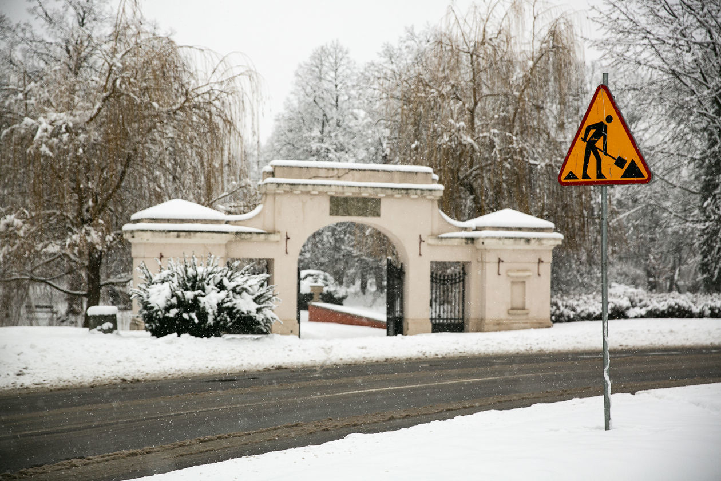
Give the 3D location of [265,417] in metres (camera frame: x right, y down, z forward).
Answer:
(-1.17, 2.17, 7.57)

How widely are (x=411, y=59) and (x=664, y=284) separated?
88.5 ft

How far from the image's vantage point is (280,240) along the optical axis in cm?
1659

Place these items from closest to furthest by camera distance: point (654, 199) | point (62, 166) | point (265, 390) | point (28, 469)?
point (28, 469), point (265, 390), point (62, 166), point (654, 199)

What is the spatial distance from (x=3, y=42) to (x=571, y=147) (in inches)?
742

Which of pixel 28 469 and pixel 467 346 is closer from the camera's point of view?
pixel 28 469

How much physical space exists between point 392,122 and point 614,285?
21.3 metres

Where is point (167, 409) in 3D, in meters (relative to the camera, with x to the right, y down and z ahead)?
(-2.50, 2.18, 8.02)

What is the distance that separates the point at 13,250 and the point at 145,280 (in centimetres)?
402

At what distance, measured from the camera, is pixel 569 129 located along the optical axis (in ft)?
81.9

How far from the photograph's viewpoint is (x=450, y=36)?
21.6m

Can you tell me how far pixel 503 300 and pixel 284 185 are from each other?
6972 mm

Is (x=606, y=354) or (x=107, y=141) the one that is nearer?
(x=606, y=354)

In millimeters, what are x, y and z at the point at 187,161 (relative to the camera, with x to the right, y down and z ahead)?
(-5100, -2326, 18281)

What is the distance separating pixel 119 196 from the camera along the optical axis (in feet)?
57.9

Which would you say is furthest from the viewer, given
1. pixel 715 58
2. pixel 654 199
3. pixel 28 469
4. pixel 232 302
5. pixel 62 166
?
pixel 654 199

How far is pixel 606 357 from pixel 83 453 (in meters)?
5.11

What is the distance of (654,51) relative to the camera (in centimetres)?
2153

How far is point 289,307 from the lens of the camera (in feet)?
54.2

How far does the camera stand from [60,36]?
1986cm

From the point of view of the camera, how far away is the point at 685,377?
10.5 m

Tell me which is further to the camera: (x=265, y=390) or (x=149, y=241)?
(x=149, y=241)

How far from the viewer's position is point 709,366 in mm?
11828
